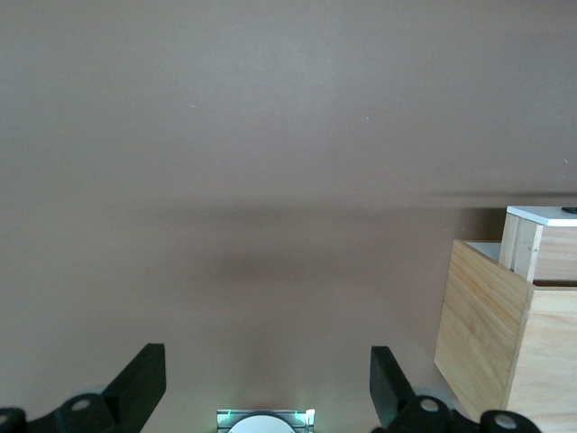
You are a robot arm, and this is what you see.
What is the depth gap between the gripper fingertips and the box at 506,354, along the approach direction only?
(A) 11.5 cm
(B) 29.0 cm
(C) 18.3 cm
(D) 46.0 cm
B
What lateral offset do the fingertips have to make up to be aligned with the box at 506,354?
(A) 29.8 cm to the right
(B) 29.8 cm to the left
A
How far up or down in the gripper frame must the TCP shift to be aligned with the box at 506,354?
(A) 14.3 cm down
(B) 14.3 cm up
A
